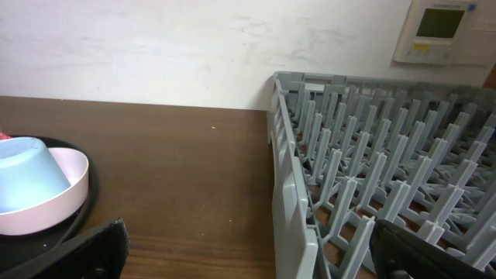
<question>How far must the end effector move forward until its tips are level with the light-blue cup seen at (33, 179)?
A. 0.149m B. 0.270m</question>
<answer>A. 0.149m</answer>
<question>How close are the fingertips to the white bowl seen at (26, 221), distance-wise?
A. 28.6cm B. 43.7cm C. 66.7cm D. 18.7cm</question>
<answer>A. 28.6cm</answer>
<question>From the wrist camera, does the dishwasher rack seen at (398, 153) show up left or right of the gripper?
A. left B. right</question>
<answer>B. right</answer>
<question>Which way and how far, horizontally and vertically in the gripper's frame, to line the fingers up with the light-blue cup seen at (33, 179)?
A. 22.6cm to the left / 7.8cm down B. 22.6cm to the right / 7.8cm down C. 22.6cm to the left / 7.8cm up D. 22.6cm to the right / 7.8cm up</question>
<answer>A. 22.6cm to the left / 7.8cm down</answer>
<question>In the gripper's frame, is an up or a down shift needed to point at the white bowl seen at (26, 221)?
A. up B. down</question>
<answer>B. down</answer>
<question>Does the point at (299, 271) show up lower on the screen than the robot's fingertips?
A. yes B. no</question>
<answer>A. yes</answer>
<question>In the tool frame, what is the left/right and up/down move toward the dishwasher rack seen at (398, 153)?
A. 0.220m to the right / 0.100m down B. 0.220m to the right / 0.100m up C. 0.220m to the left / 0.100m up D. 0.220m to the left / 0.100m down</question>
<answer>A. 0.220m to the right / 0.100m down</answer>
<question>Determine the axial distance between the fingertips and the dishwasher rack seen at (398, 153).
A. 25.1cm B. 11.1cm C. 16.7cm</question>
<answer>A. 25.1cm</answer>
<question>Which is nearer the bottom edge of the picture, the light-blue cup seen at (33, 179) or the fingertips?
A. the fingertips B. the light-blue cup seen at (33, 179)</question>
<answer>A. the fingertips</answer>
